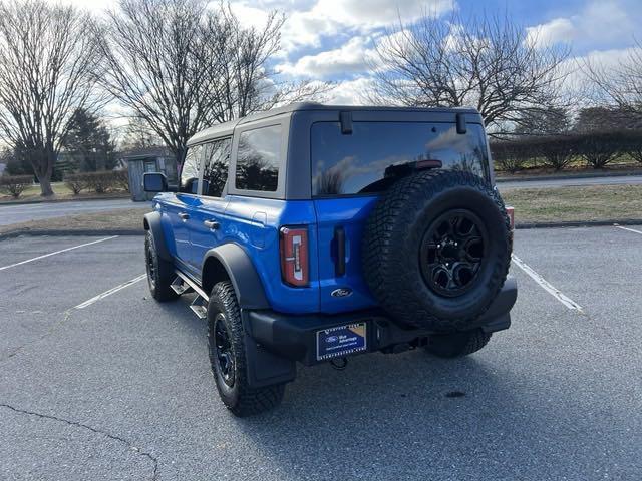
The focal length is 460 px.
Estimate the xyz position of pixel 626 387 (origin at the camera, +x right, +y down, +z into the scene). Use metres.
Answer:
(2.06, 0.99, 3.13)

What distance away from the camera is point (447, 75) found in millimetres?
19547

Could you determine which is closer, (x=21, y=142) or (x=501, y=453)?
(x=501, y=453)

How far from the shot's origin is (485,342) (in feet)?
11.8

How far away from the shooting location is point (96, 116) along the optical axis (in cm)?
3002

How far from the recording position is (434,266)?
8.66ft

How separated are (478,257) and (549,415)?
109 cm

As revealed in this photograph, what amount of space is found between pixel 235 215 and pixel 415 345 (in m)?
1.44

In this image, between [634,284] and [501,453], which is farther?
[634,284]

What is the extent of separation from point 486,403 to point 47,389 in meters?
3.17

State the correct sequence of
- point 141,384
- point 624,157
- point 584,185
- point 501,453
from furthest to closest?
point 624,157 > point 584,185 > point 141,384 > point 501,453

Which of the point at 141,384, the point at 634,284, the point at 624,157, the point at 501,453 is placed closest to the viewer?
the point at 501,453

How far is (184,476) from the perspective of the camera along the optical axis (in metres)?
2.45

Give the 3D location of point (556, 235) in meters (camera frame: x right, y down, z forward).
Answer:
(4.37, -0.08, 8.63)

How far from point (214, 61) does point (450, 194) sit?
17466mm

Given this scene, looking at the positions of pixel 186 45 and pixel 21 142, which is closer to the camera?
pixel 186 45

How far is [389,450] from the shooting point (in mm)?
2594

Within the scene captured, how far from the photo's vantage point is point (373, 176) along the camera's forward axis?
9.41 ft

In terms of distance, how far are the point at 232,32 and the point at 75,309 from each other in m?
15.1

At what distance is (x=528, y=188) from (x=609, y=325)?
13.1 meters

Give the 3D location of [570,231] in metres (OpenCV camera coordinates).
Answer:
(4.80, -0.16, 8.95)

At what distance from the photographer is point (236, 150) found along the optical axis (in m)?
3.41

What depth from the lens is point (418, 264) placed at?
98.9 inches
